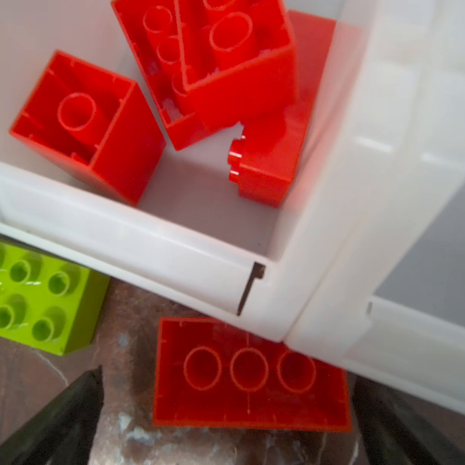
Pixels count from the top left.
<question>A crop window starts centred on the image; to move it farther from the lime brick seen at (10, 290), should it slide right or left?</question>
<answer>right</answer>
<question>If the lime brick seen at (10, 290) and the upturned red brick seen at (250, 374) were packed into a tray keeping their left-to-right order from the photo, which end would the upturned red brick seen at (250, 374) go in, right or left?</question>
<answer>right</answer>
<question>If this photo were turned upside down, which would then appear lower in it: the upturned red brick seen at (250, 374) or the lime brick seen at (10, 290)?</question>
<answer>the lime brick</answer>
